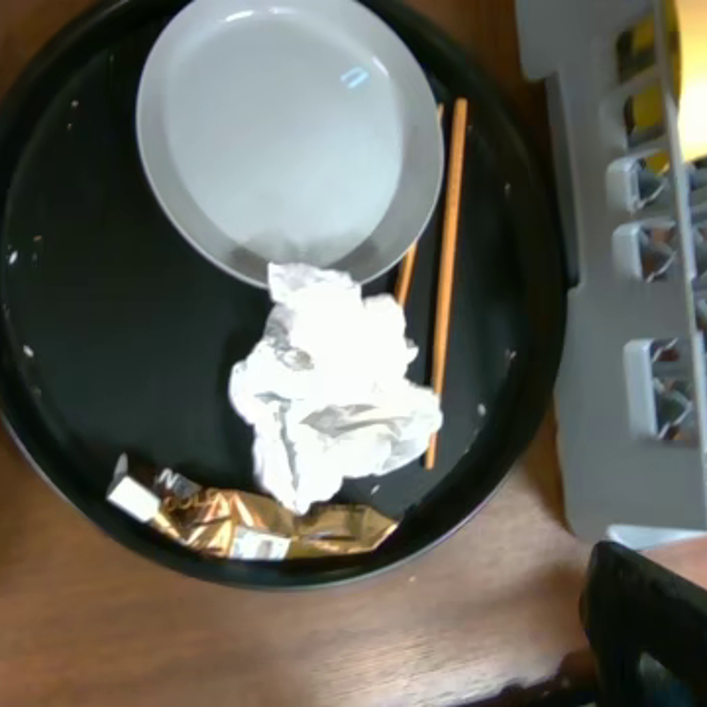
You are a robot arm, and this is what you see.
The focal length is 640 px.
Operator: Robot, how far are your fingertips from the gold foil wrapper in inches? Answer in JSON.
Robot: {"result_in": 10.1}
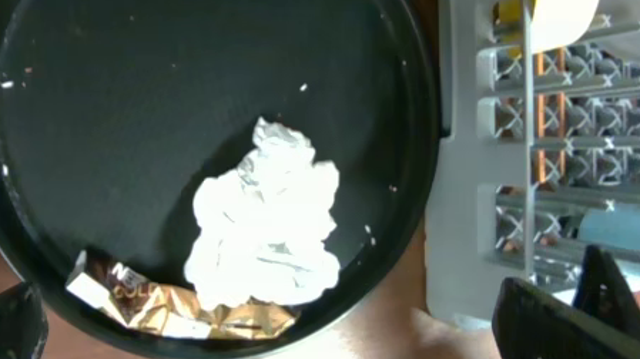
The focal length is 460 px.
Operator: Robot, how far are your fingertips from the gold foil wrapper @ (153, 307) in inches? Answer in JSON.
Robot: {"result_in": 9.6}
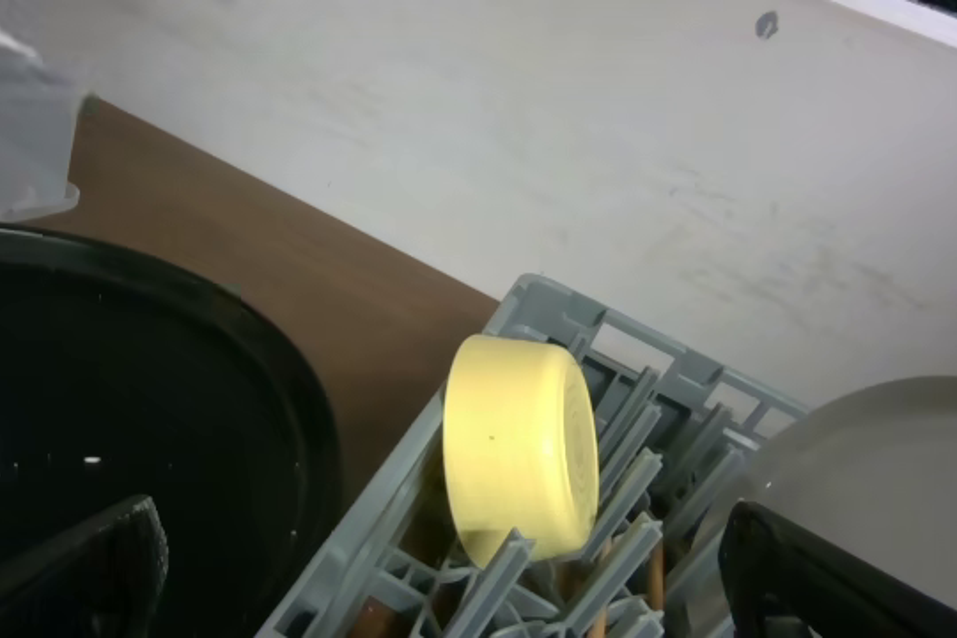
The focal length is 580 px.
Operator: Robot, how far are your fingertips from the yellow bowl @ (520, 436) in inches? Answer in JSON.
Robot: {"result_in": 6.0}
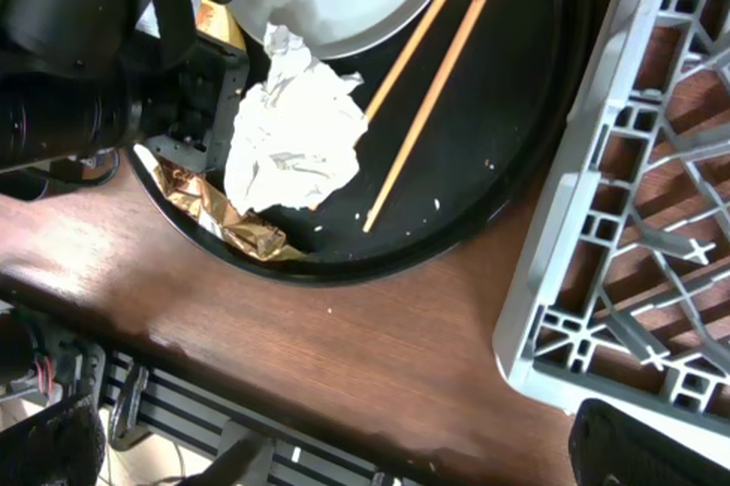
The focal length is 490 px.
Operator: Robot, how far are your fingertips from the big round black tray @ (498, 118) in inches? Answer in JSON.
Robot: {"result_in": 11.1}
